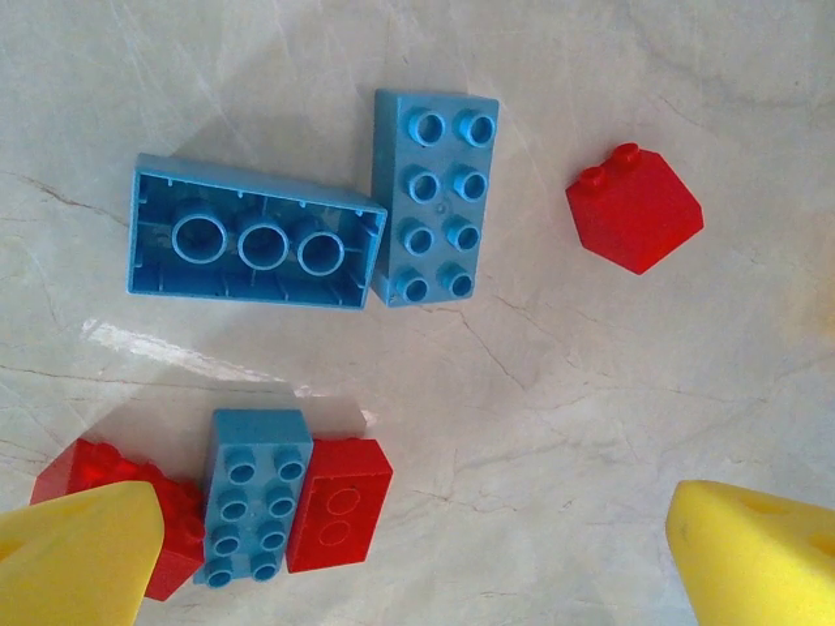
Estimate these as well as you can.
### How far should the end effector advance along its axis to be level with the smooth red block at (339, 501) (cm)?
Roughly 7 cm ahead of the tips.

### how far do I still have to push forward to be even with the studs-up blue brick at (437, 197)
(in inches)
Approx. 3 in.

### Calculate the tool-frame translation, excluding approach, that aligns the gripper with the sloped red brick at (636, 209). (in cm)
You'd move 8 cm right and 3 cm up.

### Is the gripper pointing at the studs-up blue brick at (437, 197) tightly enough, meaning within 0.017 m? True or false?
false

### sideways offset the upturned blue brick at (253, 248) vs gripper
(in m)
From here, 0.04 m left.

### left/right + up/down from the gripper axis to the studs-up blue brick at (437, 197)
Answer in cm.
Shift 1 cm right and 4 cm up.

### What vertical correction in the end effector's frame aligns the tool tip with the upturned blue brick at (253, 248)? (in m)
Go 0.03 m up.

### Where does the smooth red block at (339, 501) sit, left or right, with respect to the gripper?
My answer: left.

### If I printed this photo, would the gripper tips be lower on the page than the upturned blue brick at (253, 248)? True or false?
True.

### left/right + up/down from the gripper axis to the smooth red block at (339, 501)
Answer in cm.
The gripper should go 3 cm left and 7 cm down.

